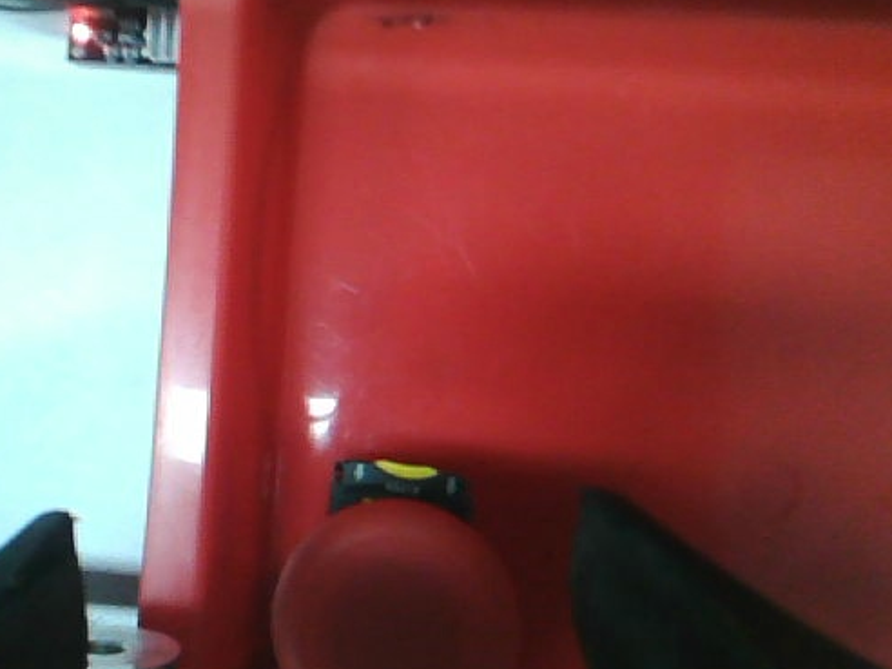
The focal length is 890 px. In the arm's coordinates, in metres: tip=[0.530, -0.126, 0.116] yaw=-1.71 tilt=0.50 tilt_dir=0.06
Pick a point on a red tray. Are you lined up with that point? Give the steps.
Red tray: pixel (539, 213)
Where the gripper would land: (352, 546)
Gap right in the picture ≈ 0.042 m
Gap up in the picture ≈ 0.072 m
Picture right, in the arm's axes = (cos(yaw), sin(yaw)) = (cos(-1.71), sin(-1.71)) = (-0.139, -0.990)
Picture up, in the arm's axes = (-sin(yaw), cos(yaw)) = (0.990, -0.139)
Move = gap right * picture right + gap up * picture up = 0.042 * (-0.139, -0.990) + 0.072 * (0.990, -0.139) = (0.065, -0.052) m
Target = tip + move = (0.530, -0.126) + (0.065, -0.052) = (0.595, -0.178) m
Length of the move = sqrt(0.065^2 + (-0.052)^2) = 0.083 m
Lined up (within 0.02 m)? 0.083 >= 0.02, so no
